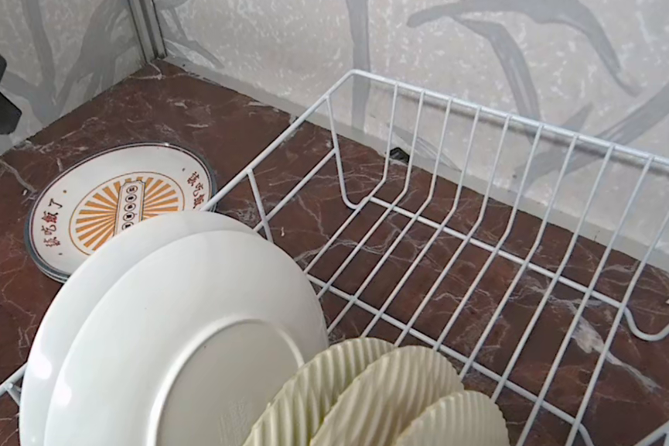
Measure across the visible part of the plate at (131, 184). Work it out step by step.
Physical size ≈ 19.7 cm
Edge pixels: (28, 245), (194, 155)
Size in the image = √((194 - 28)² + (245 - 155)²) = 189 px
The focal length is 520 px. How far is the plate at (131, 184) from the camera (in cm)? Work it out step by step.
Distance = focal length × physical size / size in the image = 520 × 19.7 / 189 = 54.2 cm
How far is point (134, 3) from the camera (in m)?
0.806
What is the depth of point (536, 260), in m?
0.475
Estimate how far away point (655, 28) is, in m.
0.401
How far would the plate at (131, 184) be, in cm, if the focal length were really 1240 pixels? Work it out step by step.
Distance = focal length × physical size / size in the image = 1240 × 19.7 / 189 = 129.2 cm
